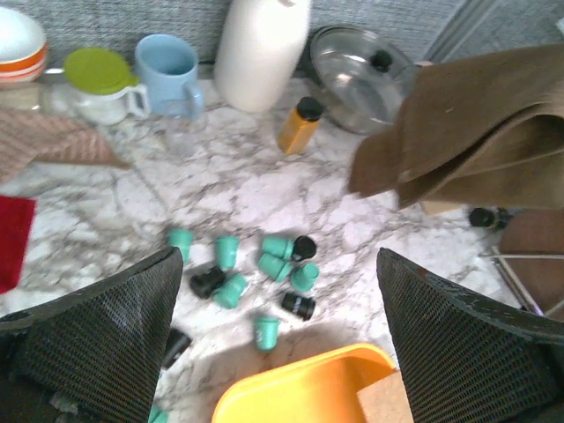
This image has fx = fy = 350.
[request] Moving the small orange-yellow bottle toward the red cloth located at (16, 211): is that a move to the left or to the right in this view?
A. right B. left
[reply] B
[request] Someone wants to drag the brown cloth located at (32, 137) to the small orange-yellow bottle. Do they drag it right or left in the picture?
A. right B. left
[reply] A
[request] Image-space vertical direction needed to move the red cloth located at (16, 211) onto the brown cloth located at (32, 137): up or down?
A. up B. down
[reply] A
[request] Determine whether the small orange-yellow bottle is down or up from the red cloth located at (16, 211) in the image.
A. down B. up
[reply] B
